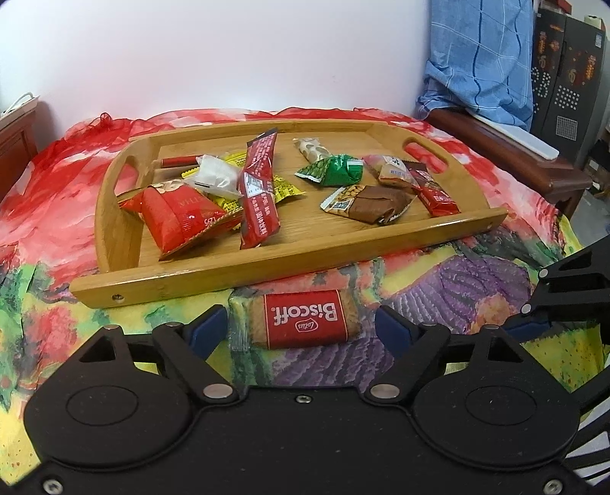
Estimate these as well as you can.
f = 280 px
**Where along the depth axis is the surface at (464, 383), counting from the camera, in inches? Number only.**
2.2

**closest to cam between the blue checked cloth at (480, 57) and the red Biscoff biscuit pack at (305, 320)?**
red Biscoff biscuit pack

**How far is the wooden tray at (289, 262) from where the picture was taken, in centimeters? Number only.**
17.5

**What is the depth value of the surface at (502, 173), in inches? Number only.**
16.8

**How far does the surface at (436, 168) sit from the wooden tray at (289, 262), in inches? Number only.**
9.5

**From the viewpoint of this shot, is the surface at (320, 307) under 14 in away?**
Yes

